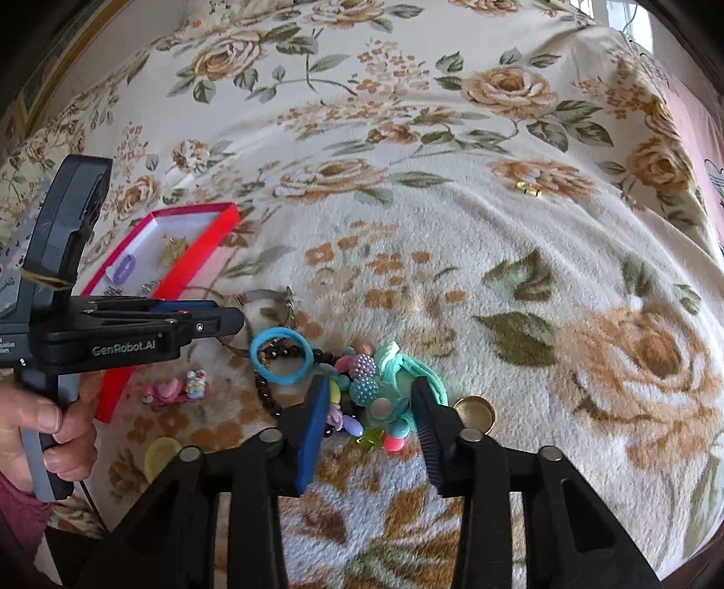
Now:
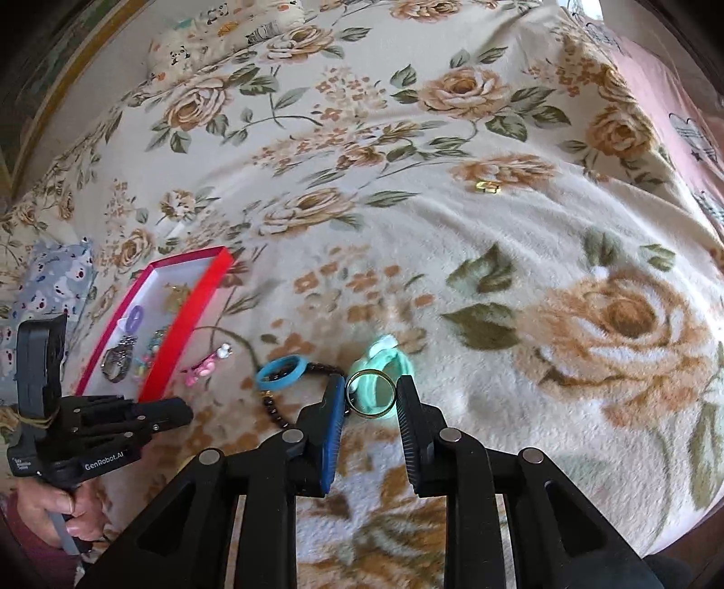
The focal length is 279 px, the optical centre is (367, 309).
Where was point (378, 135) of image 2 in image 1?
[415, 116]
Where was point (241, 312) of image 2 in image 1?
[241, 277]
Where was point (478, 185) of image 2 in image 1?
[519, 184]
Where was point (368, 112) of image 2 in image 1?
[407, 90]
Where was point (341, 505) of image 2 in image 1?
[336, 527]
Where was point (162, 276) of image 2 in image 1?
[161, 226]
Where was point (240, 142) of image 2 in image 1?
[267, 100]
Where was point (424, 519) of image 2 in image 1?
[432, 553]
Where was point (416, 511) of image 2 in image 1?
[424, 543]
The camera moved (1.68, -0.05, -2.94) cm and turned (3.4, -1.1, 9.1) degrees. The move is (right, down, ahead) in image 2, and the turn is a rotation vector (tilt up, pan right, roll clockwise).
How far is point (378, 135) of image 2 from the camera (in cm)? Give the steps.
In image 1: (415, 116)
Lens distortion: too large to triangulate
Depth ≈ 43.9 cm
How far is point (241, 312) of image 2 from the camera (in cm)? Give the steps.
In image 1: (241, 277)
Lens distortion: too large to triangulate
Depth ≈ 25.9 cm
